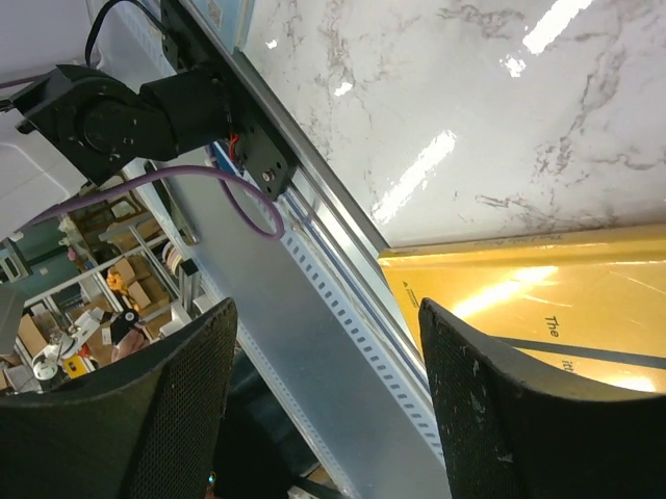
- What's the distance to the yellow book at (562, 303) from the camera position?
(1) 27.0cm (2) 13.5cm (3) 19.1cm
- 3
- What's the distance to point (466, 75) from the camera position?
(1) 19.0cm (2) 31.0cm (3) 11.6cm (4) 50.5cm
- 1
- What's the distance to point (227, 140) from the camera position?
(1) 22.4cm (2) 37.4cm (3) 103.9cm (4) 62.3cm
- 2
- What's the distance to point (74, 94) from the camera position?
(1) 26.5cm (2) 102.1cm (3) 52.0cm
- 1
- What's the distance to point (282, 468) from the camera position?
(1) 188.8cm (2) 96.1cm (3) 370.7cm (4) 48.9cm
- 2
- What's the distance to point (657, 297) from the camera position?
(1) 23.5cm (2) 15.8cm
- 2
